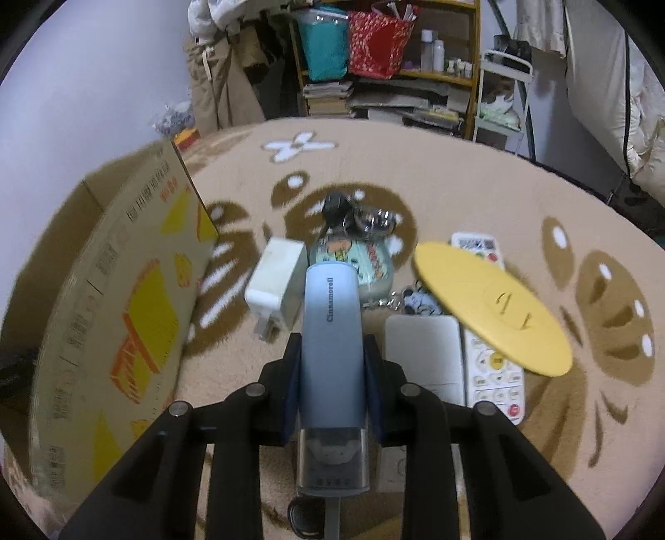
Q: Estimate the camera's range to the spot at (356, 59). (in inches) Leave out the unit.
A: 24.4
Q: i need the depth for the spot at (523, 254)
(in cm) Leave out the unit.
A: 18.0
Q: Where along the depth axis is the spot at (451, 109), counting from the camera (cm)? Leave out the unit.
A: 76.4
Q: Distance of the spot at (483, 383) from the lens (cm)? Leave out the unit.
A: 12.2
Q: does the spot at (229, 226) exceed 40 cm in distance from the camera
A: No.
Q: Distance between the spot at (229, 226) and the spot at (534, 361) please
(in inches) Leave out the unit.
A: 10.8
